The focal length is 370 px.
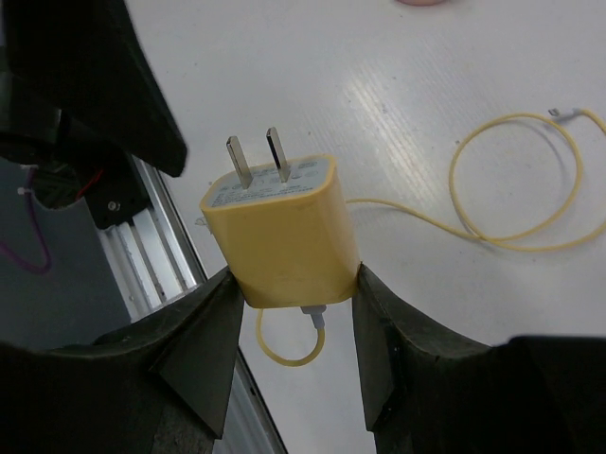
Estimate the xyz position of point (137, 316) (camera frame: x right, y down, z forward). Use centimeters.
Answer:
(-18.9, 10.0, 40.4)

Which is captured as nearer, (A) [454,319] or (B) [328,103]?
(A) [454,319]

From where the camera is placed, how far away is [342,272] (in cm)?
11.9

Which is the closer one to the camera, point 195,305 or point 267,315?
point 195,305

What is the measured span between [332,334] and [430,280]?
0.10 m

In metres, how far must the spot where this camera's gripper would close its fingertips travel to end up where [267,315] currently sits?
0.24

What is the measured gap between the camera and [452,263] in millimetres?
336

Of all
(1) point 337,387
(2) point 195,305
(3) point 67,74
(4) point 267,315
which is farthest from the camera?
(4) point 267,315

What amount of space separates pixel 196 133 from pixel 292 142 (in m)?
0.11

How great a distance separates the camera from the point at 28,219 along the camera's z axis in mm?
450

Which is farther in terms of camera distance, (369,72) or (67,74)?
(369,72)

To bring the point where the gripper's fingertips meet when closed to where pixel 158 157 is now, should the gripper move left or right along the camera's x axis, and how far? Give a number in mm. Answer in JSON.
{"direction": "left", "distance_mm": 49}

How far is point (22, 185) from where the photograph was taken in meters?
0.46

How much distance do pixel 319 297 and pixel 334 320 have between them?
0.794 ft

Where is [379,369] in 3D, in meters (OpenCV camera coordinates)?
(0.016, 0.033, 0.084)

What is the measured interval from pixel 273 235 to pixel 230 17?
389 millimetres

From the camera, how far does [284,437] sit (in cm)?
35.9

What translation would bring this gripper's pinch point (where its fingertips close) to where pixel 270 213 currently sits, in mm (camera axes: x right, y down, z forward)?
(-6, -22, -44)

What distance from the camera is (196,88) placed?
414mm

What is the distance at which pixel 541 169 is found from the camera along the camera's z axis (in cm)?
32.5

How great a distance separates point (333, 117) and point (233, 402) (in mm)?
304

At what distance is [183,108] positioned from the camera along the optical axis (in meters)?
0.42

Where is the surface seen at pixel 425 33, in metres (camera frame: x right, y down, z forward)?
(0.112, -0.186, 0.359)

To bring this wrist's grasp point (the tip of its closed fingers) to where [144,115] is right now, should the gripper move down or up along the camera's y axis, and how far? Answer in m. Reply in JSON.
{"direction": "up", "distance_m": 0.056}

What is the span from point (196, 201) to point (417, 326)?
13.96 inches

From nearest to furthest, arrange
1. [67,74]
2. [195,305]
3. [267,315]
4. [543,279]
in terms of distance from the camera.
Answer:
[195,305] < [67,74] < [543,279] < [267,315]

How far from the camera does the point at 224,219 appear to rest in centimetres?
10.8
